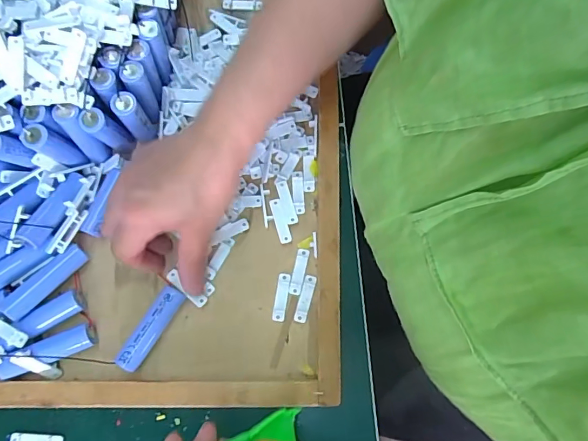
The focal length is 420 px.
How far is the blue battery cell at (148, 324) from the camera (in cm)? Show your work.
Edge pixels: (177, 289), (122, 369)
True size: about 7.3 cm
Size in the image = sqrt((177 - 122)^2 + (369 - 289)^2) = 97 px
Depth = focal length * true size / size in the image = 420 * 7.3 / 97 = 31.6 cm
